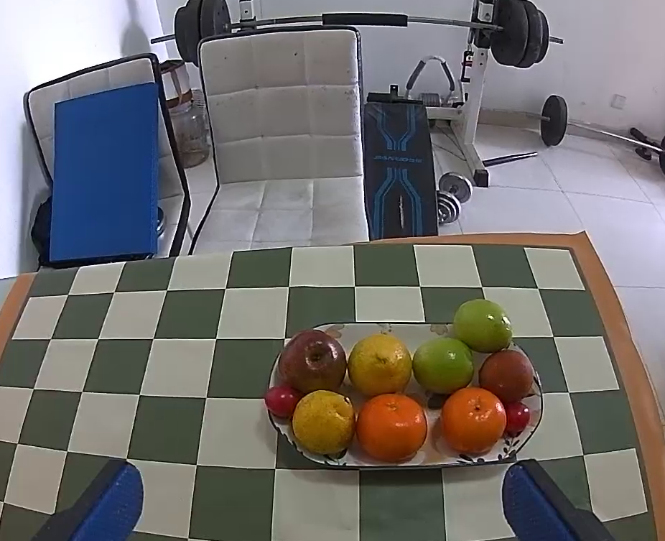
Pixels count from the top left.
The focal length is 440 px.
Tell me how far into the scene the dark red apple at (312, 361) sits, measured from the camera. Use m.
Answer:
0.392 metres
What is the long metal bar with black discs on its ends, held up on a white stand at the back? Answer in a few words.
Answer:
A weightlifting barbell
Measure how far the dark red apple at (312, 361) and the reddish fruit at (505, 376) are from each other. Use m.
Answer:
0.183 metres
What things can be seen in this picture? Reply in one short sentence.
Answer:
There is a plate of fruit on a checkered table, with white chairs, a blue panel, a workout bench, barbells and dumbbells behind it.
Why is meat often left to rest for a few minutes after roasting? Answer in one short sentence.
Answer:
Resting helps the meat hold on to its juices when it is cut.
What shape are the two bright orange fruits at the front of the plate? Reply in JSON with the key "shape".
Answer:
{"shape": "round"}
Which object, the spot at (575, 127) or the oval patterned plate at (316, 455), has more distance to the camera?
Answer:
the spot at (575, 127)
